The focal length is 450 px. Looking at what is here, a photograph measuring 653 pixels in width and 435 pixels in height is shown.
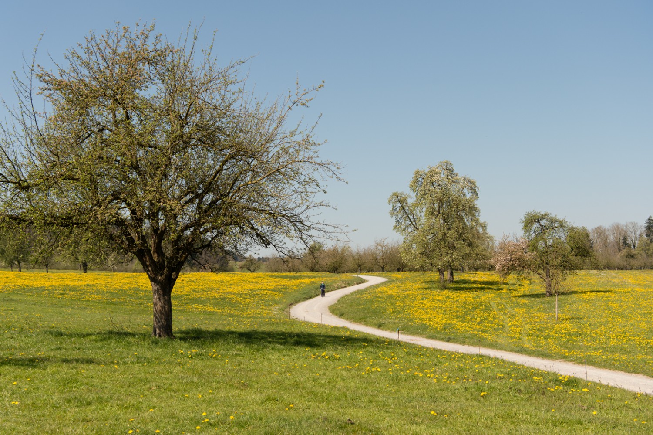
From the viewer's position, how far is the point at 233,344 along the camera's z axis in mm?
20781

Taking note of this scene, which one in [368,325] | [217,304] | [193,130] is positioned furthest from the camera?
[217,304]

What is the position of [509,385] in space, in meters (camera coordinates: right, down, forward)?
(6.19, 5.70, 15.33)

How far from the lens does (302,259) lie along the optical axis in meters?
21.7

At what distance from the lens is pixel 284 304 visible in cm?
5534

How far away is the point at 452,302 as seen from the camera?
4966cm

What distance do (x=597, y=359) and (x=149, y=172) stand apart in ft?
80.4

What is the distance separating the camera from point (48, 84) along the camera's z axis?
19281mm

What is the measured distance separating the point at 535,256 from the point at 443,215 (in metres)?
13.2

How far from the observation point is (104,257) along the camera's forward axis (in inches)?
808

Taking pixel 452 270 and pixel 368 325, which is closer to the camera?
pixel 368 325

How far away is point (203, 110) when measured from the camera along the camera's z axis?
789 inches

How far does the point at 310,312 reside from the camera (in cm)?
4722

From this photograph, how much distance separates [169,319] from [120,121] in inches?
360

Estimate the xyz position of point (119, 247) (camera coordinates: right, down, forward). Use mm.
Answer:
(-9322, 1363, 20359)

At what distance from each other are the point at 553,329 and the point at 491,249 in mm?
44881

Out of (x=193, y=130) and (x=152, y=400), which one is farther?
(x=193, y=130)

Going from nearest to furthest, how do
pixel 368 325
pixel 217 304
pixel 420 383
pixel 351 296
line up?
pixel 420 383 → pixel 368 325 → pixel 217 304 → pixel 351 296

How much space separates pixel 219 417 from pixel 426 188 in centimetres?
5691

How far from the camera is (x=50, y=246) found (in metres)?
19.5

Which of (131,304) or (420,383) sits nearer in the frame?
(420,383)

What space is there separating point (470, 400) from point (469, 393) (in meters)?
0.80

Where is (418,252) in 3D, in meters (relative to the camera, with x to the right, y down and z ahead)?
(12.16, 4.59, 59.97)
